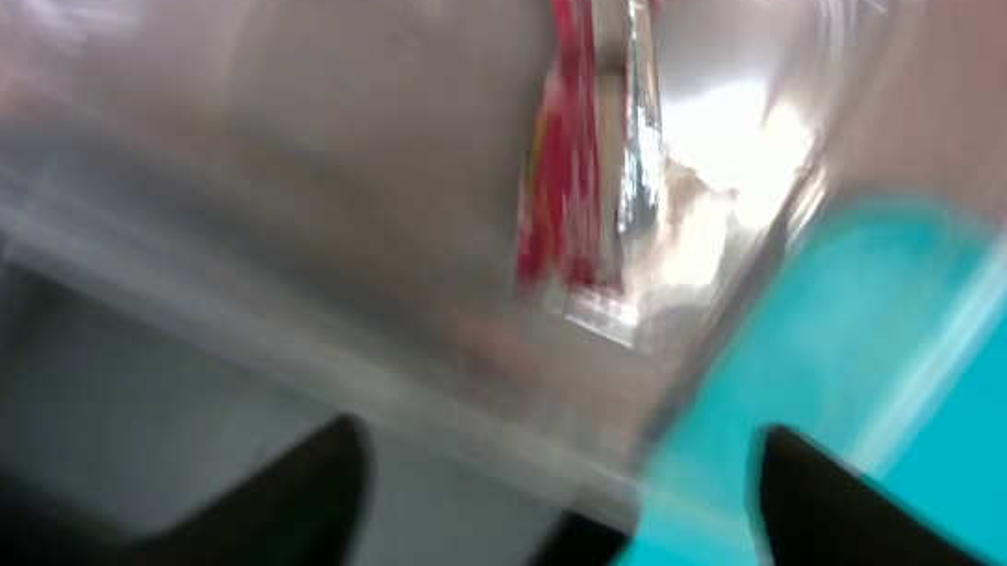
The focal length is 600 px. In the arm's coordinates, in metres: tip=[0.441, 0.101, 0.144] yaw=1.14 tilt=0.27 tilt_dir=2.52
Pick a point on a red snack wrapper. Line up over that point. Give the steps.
Red snack wrapper: at (590, 140)
Spot straight below the gripper: (541, 250)
Gap right in the image ≈ 0.018 m
Gap up in the image ≈ 0.044 m
Image right, in the arm's axes = (cos(yaw), sin(yaw)) = (cos(1.14), sin(1.14)) = (0.418, 0.909)
Image up, in the arm's axes = (-sin(yaw), cos(yaw)) = (-0.909, 0.418)
Move = gap right × image right + gap up × image up = 0.018 × (0.418, 0.909) + 0.044 × (-0.909, 0.418) = (-0.032, 0.035) m
New position = tip + move = (0.441, 0.101) + (-0.032, 0.035) = (0.409, 0.136) m
Distance to move = √((-0.032)² + 0.035²) = 0.047 m
Already lined up (within 0.02 m)? 0.047 ≥ 0.02, so no
